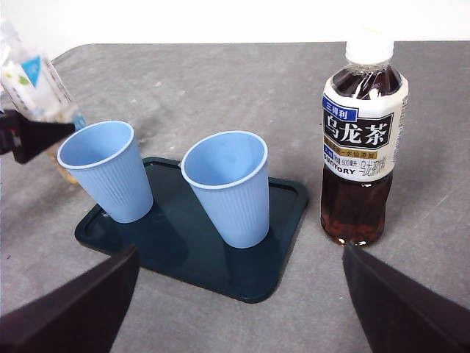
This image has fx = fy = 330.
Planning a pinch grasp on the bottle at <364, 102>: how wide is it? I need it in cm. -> 5.5 cm
